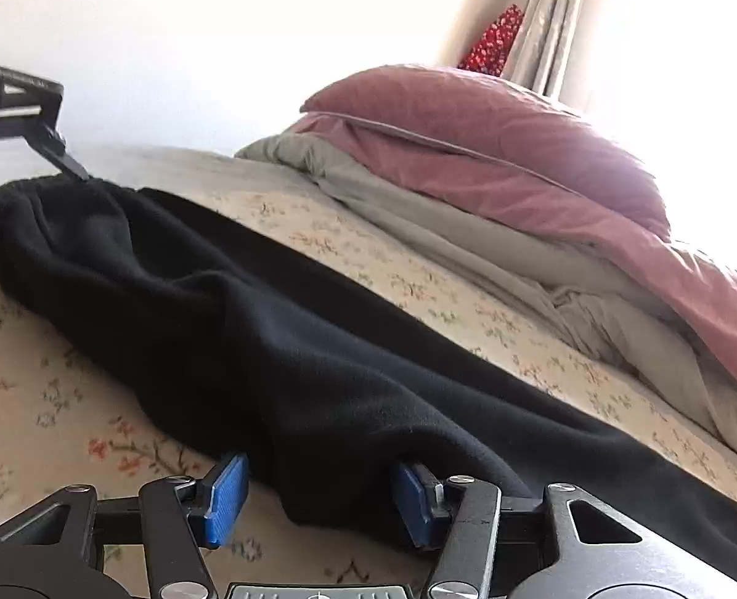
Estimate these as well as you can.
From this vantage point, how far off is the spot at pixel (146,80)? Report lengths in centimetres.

105.6

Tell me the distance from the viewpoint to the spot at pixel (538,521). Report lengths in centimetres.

8.2

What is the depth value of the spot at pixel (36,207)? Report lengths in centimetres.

21.3

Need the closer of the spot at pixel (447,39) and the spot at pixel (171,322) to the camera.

spot at pixel (171,322)

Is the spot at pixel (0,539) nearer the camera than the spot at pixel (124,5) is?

yep

